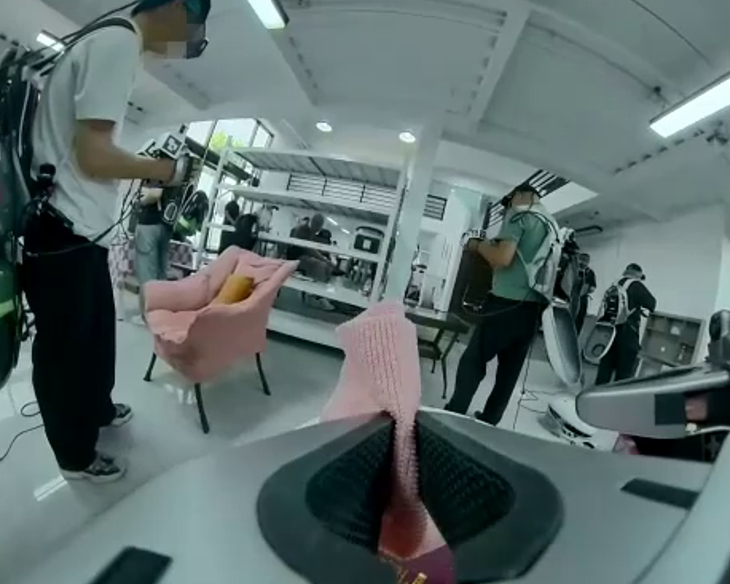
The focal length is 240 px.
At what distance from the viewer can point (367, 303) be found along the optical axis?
2.06m

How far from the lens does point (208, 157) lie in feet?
16.80

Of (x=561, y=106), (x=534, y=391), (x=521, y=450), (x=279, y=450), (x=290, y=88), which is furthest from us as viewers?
(x=290, y=88)

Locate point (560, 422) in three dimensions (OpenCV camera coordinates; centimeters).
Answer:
(142.0, 98.8, 130.7)

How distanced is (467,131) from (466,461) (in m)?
3.01

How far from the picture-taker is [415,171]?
7.703ft

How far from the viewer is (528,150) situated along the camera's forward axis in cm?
211.7

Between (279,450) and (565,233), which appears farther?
(565,233)

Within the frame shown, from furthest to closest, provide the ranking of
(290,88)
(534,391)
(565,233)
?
1. (290,88)
2. (534,391)
3. (565,233)

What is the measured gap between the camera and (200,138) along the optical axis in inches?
183.84

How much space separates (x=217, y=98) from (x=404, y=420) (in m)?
4.34

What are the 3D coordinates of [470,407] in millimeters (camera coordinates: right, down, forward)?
(839, 950, 1718)

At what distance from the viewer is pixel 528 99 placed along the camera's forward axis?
5.149ft

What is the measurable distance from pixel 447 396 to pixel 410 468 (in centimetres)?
201.1

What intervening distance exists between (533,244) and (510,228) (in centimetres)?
15.6

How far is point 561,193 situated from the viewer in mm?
2975

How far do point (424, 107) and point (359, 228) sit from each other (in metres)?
1.66

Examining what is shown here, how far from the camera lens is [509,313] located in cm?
125.3

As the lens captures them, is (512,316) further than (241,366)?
No

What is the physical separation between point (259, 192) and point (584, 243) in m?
5.36

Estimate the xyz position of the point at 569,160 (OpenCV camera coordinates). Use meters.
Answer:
(2.345, -1.583, 2.007)

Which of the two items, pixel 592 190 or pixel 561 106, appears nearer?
pixel 561 106

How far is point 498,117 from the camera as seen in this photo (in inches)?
77.97
